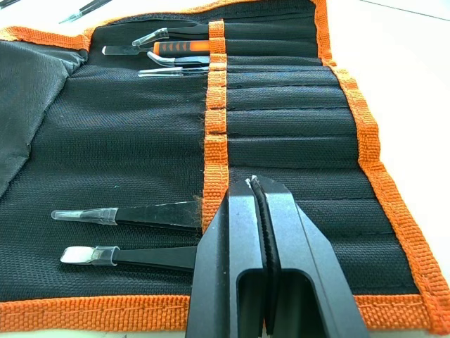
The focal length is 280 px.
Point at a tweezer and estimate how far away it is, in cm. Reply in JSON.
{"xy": [199, 32], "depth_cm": 18.6}
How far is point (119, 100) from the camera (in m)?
0.15
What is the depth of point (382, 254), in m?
0.09
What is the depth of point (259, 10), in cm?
19.5
